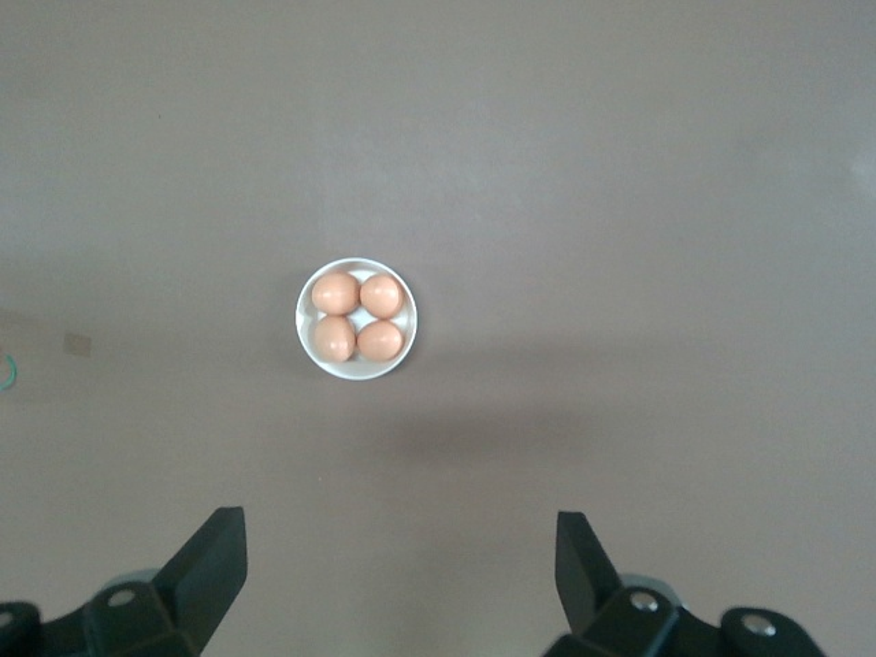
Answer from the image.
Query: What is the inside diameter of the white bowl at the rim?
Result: 11 centimeters
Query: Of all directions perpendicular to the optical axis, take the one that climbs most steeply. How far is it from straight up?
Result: 82 degrees
